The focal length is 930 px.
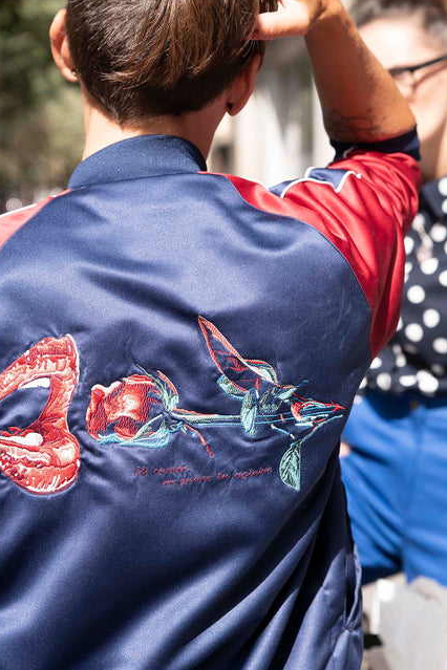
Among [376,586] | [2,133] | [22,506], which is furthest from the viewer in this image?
[2,133]

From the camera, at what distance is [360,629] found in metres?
1.43

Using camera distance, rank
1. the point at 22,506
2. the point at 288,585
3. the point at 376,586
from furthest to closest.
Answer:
the point at 376,586, the point at 288,585, the point at 22,506

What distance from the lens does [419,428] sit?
226 centimetres

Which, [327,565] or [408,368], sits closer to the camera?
[327,565]

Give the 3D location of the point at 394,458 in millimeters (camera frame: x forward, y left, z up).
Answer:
(2288, -419, -303)

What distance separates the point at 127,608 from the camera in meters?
1.15

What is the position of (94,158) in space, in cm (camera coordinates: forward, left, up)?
(122, 17, 23)

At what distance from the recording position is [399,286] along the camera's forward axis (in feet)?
4.50

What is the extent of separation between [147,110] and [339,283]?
341mm

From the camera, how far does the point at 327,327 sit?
3.89 feet

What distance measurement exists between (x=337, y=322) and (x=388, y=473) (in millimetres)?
1203

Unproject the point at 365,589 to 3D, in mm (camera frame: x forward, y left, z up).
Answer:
(2145, -325, -580)

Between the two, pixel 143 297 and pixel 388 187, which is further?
pixel 388 187

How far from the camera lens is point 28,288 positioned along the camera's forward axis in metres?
1.08

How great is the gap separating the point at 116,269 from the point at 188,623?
17.3 inches

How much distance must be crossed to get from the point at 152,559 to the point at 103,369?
234 mm

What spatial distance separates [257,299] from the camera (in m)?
1.13

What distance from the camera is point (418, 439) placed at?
2.26 meters

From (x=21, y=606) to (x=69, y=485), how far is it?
15 centimetres

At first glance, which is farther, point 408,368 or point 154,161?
point 408,368

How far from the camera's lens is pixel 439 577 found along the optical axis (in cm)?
222

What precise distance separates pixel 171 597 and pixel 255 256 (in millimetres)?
429
